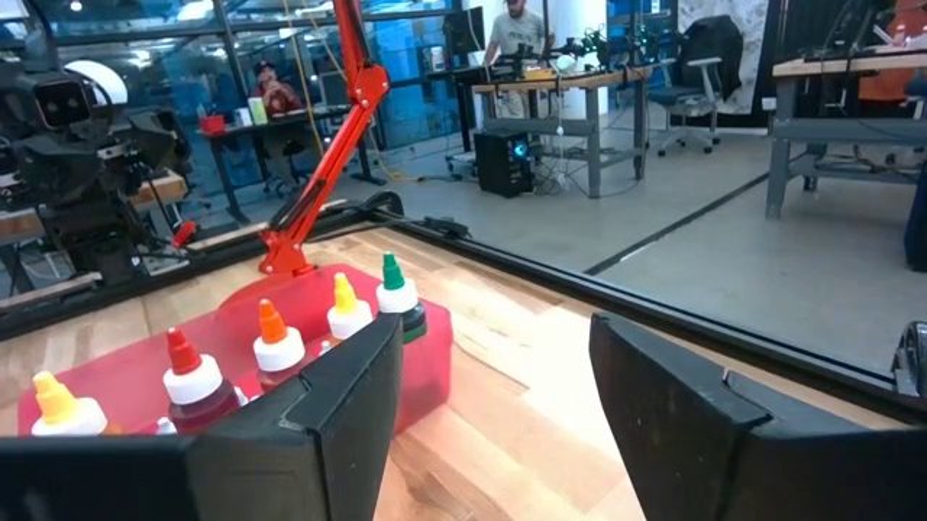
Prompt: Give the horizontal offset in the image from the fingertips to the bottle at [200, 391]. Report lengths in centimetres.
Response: left 15

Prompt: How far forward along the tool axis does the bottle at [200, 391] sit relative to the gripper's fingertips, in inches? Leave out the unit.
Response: 5

